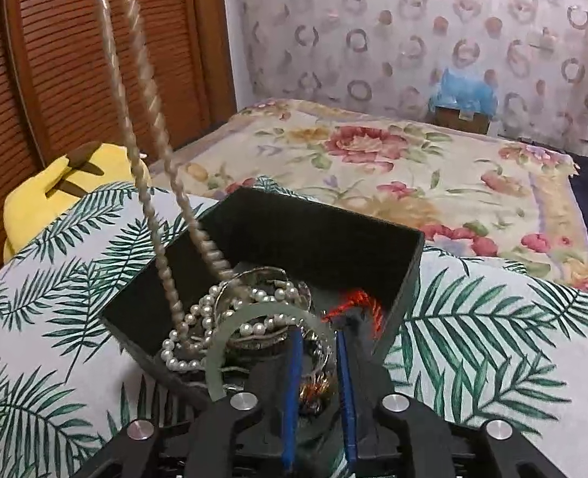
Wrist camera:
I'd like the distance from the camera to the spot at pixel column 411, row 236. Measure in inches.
6.7 inches
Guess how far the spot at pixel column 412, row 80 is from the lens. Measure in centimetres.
172.5 centimetres
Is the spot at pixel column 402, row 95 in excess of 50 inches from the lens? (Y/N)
Y
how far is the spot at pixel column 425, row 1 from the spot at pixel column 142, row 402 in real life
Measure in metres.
2.040 metres
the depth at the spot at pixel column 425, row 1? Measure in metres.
1.405 metres
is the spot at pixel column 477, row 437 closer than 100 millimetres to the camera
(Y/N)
Y
